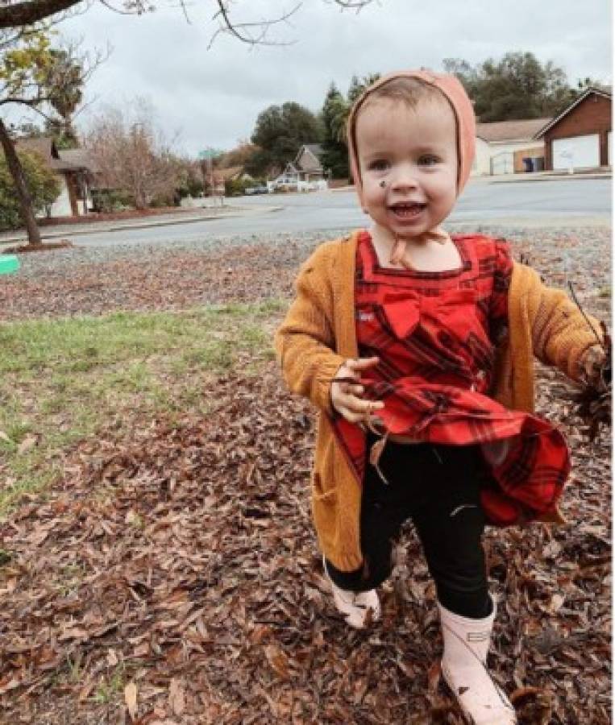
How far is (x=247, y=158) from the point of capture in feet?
242

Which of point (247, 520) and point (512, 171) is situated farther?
point (512, 171)

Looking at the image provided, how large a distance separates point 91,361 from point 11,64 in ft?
31.2

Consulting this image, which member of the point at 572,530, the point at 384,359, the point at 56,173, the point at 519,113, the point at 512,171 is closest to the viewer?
the point at 384,359

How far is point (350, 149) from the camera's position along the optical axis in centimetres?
163

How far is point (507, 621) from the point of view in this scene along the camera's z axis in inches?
85.0

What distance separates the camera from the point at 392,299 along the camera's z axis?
5.16ft

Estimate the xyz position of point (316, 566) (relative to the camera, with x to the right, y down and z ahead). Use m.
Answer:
(0.03, 0.74, 2.49)

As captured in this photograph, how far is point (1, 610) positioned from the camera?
2.50 m

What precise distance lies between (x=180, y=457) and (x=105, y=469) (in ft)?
1.23

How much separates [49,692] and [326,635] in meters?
0.86

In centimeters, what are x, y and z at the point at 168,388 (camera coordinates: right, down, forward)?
(-86, 16, 428)

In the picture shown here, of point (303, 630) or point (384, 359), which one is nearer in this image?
point (384, 359)

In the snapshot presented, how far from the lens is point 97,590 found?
2543 millimetres

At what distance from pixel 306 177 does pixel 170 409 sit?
216 feet

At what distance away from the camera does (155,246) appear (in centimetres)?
1475

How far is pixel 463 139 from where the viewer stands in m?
1.55

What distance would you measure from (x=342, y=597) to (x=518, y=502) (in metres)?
0.68

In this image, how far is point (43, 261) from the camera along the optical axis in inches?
567

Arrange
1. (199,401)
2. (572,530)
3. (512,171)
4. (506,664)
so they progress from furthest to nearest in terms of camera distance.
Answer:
(512,171) → (199,401) → (572,530) → (506,664)

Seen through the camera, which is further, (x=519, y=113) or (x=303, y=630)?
(x=519, y=113)

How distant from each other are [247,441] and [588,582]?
168 centimetres

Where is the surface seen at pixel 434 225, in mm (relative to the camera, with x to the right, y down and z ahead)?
(292, -317, 1593)
